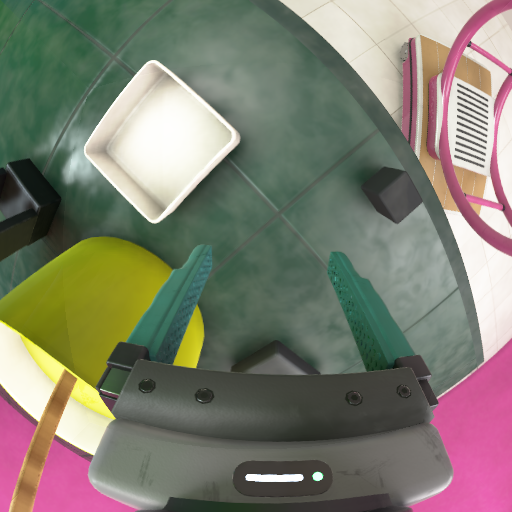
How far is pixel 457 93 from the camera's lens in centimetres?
58.0

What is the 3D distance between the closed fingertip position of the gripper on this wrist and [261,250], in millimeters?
117

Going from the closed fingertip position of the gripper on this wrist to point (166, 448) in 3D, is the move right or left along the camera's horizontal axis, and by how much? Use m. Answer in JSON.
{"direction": "left", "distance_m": 0.028}

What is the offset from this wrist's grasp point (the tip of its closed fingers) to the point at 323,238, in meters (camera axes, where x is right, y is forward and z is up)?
(0.068, 0.108, 0.022)

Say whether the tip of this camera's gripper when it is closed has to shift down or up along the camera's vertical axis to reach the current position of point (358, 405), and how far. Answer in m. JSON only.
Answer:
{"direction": "down", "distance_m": 0.034}

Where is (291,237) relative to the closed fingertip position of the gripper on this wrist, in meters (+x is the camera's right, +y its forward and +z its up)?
(0.030, 0.109, 0.023)

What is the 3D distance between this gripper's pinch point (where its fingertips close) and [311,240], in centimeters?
12.4

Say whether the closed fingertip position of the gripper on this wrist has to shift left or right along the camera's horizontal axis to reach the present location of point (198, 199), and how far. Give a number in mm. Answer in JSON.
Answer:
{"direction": "left", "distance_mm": 74}

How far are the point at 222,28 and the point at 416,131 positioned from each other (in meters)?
0.916

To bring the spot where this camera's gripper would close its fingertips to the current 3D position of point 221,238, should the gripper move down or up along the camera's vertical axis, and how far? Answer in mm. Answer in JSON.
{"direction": "up", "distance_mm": 22}

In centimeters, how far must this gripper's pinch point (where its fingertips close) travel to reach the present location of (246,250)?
12.0

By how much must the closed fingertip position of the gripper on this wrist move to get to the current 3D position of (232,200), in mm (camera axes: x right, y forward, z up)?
(-36, 94, 62)

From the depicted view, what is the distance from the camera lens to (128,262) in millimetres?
246

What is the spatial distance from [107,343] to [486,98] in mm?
1383

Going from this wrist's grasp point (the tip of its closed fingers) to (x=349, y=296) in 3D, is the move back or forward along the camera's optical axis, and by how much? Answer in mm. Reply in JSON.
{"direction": "back", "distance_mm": 49}

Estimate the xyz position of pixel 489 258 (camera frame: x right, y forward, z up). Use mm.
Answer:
(1596, 1146, -17)

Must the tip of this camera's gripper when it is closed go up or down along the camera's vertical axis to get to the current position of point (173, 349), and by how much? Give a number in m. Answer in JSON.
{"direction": "down", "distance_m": 0.036}

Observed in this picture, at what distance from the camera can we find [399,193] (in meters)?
0.202

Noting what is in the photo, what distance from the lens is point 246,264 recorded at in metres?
0.293

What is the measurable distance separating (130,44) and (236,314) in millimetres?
371
